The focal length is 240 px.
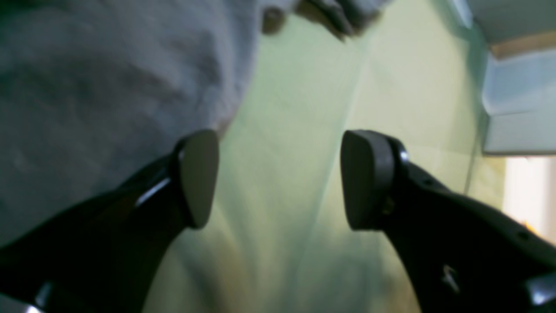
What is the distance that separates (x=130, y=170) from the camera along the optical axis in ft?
0.536

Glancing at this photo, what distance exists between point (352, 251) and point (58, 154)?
0.960 feet

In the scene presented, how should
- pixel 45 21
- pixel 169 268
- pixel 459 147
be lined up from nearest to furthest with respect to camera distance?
pixel 45 21
pixel 169 268
pixel 459 147

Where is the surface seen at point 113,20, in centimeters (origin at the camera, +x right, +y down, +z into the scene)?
(-11.2, -9.1, 15.4)

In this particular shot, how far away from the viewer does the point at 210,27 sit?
0.626ft

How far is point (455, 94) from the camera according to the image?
455mm

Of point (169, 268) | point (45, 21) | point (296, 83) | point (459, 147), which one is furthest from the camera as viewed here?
point (459, 147)

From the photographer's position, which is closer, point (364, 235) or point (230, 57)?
point (230, 57)

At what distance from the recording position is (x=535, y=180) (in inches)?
29.24

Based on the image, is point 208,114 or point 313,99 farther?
point 313,99

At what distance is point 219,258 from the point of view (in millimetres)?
201

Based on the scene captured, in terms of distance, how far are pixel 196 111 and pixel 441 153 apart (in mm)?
430

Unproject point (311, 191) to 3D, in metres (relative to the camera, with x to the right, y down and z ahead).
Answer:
(0.031, 0.036, 0.257)

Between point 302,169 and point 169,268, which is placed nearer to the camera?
point 169,268

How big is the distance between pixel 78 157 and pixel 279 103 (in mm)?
165

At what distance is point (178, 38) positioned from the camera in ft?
0.586

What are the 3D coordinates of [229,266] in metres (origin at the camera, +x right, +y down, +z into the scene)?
(-0.046, 0.094, 0.206)

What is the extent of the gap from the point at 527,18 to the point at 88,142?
794 millimetres

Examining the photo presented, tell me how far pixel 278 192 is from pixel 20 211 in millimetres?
179

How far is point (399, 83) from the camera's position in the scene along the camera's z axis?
0.354 meters

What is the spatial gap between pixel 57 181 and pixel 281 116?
6.98 inches

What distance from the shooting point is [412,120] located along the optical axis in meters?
0.375

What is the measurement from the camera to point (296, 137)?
25.0 centimetres
